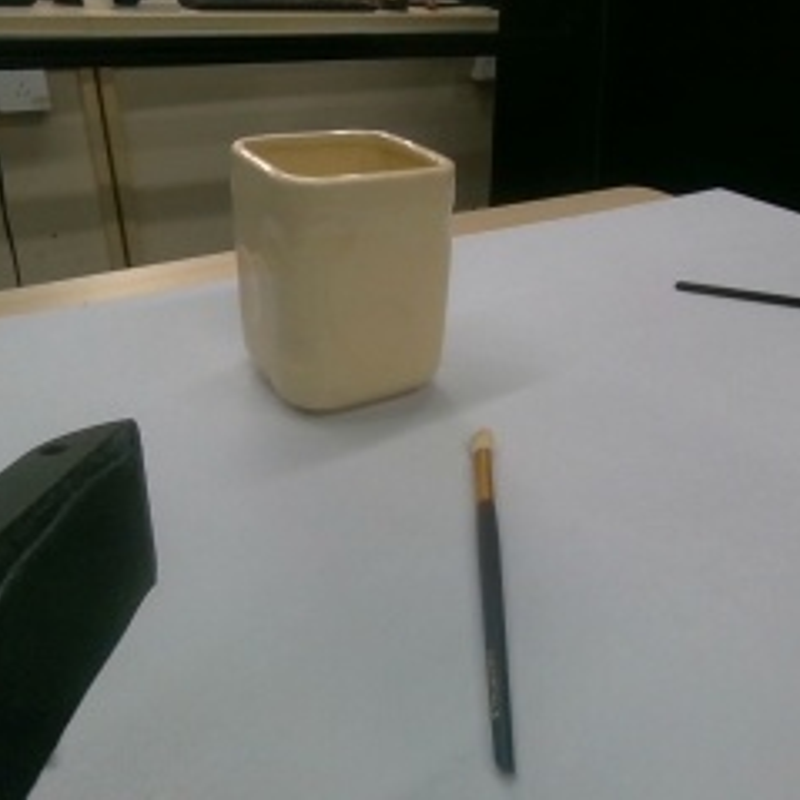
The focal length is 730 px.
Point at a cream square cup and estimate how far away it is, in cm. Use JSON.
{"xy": [343, 192], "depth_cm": 28.1}
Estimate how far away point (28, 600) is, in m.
0.062
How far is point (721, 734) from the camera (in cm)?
20.5
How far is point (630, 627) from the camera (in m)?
0.237
